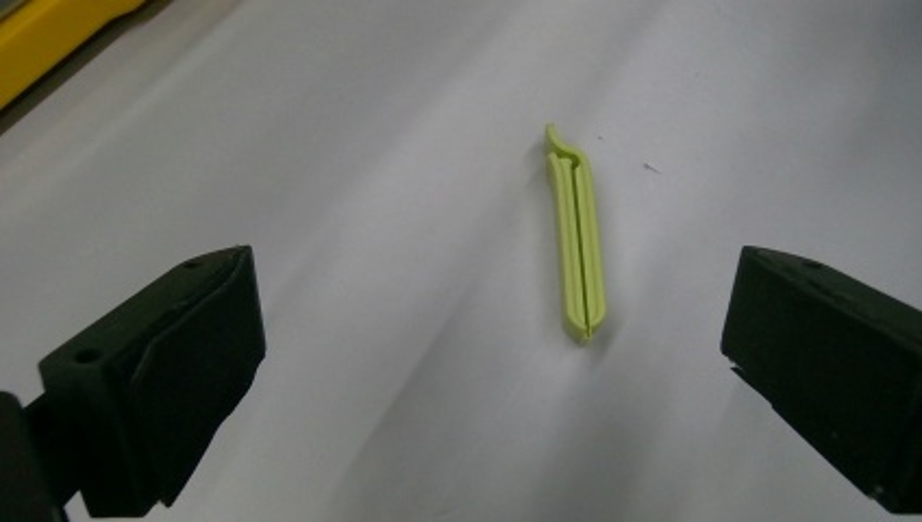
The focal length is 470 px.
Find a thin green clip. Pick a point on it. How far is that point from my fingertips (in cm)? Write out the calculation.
Where the fingertips would meet: at (503, 269), depth ≈ 11.2 cm
Thin green clip: at (568, 164), depth ≈ 14.1 cm
Ahead = object depth − fingertip depth = 14.1 − 11.2 = 2.9 cm
Right of the fingertips ≈ 2.2 cm
Down from the fingertips ≈ -3.1 cm
Straight-line distance = √(ahead² + right² + down²) = √(2.9² + 2.2² + (-3.1)²) = 4.8 cm
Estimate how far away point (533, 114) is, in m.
0.164
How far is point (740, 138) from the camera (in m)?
0.153
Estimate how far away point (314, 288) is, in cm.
14.5
